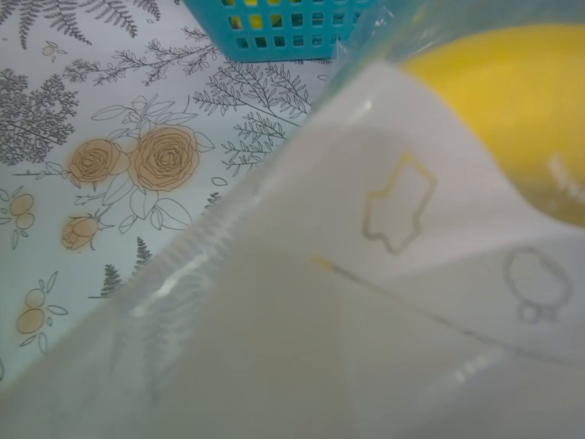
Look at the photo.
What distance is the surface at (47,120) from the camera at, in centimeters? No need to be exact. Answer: About 18 cm from the camera.
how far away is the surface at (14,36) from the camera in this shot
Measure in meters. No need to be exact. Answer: It's 0.20 m away.
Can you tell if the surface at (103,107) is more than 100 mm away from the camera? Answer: Yes
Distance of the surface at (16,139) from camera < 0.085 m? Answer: No
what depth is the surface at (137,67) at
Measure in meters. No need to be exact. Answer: It's 0.18 m away.
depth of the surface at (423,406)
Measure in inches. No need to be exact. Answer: Looks like 4 in.
